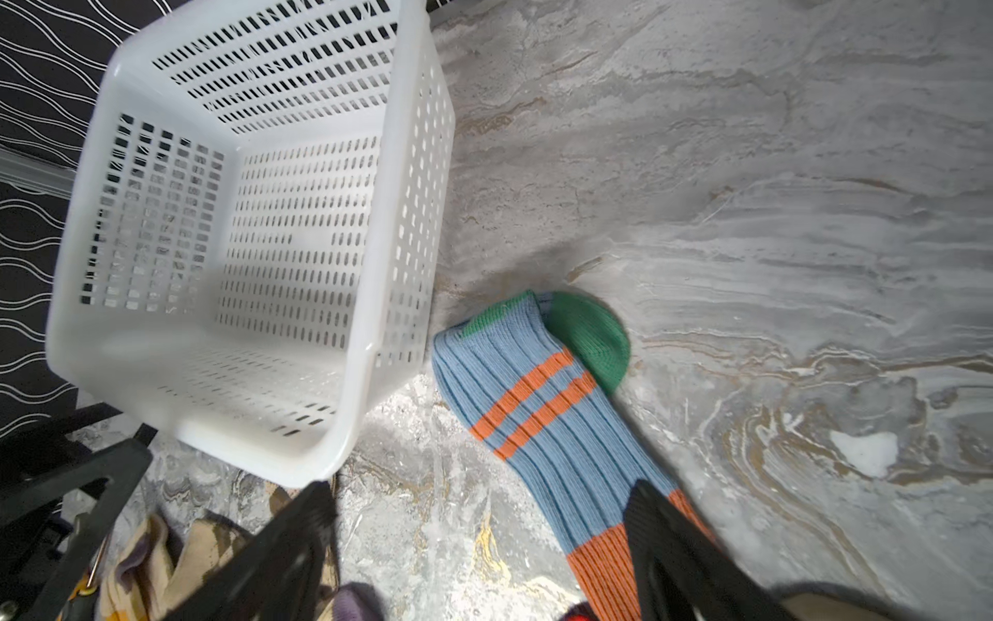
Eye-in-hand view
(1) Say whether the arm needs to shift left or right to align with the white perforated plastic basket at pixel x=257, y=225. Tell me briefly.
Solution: The answer is left.
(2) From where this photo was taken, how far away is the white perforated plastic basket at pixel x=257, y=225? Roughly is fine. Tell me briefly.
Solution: Depth: 34 centimeters.
